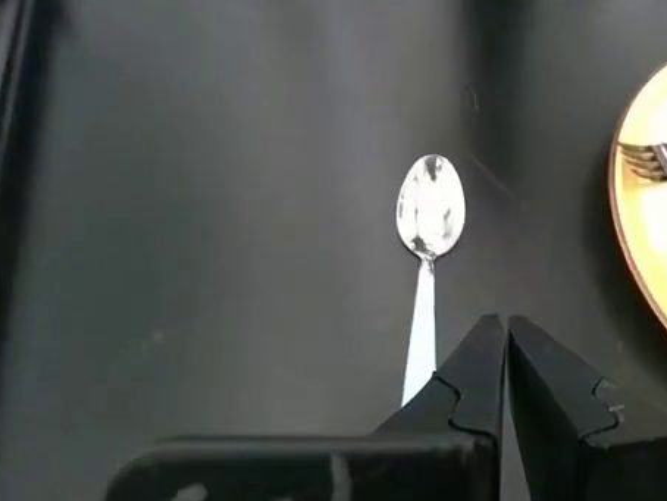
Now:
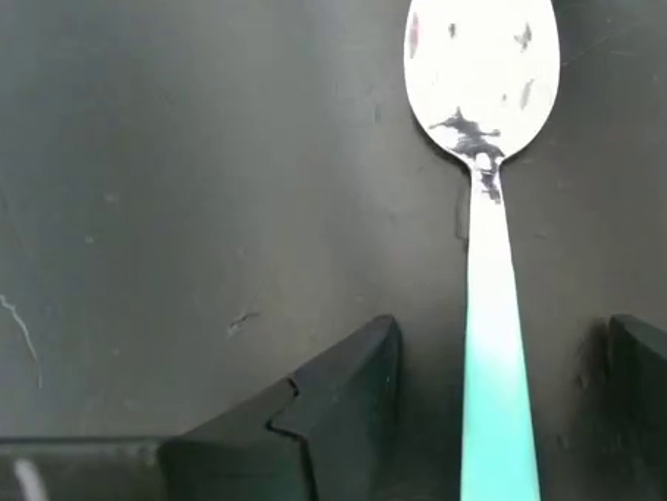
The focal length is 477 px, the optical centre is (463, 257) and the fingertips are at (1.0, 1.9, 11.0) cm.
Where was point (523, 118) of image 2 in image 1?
[444, 241]
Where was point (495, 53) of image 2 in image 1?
[437, 218]
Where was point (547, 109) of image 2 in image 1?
[459, 243]
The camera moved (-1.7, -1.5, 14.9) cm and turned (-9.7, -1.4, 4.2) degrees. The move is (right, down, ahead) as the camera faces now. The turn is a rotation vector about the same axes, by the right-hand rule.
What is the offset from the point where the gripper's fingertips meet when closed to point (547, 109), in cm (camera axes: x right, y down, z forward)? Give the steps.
Same point in image 1: (459, 243)
Lens distortion: small
Corrected for the turn = (459, 243) rotated by (9.7, 1.4, -4.2) degrees = (467, 161)
Shift in x = 467 - 547 = -80 px
Pixels from centre = 467 - 463 = 4 px
Depth = (focal length * move right - pixels from centre * move ahead) / shift = (477 * (-1.7) - 4 * 14.9) / (-80) = (-810.9 - 59.6) / (-80) = -870.5 / (-80) = 10.9 cm
Right of the camera = (x - centre x) * depth / focal length = (547 - 463) * 10.9 / 477 = 1.9 cm
Down from the camera = (y - centre y) * depth / focal length = (109 - 257) * 10.9 / 477 = -3.4 cm
Offset = (right, down, depth) - fingertips = (1.9, -3.4, 10.9) - (1.0, 1.9, 11.0) = (0.9, -5.3, -0.1) cm
Between the fingers? no
